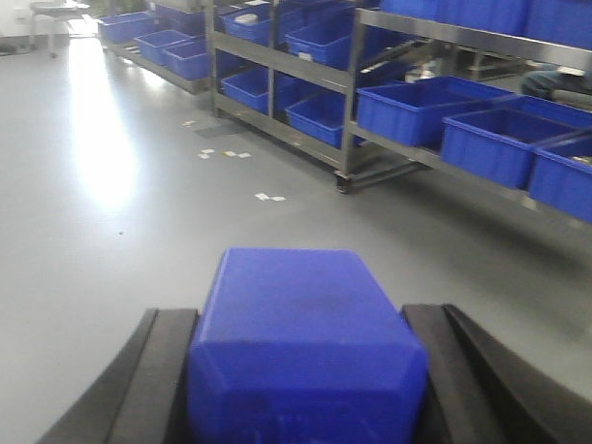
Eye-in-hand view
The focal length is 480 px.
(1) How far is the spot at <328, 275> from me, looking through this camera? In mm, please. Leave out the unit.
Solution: 116
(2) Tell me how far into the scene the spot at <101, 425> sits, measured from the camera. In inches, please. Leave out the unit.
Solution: 3.0
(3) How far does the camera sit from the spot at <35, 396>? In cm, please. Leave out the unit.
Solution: 126.2
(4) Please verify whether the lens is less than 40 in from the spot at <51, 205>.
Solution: No.
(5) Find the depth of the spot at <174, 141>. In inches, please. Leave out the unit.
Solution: 113.5
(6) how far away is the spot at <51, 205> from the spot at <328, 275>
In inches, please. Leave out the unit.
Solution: 90.1
